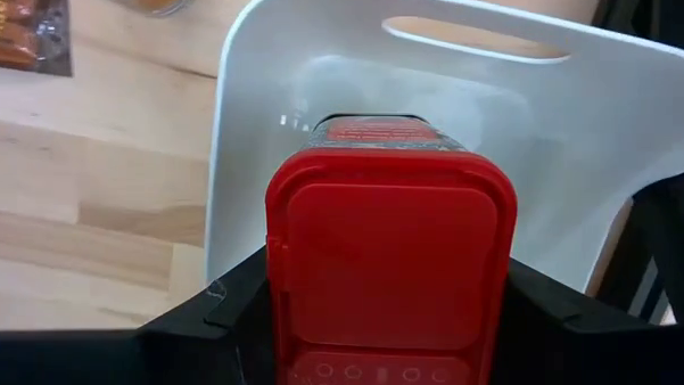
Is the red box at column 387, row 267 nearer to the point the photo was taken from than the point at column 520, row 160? yes
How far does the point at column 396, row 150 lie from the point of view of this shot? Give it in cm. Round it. 7 cm
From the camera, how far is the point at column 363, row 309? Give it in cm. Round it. 7 cm
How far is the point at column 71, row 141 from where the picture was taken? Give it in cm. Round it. 18 cm
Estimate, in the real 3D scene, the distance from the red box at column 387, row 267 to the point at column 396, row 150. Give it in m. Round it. 0.02 m
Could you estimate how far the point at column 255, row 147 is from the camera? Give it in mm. 166 mm
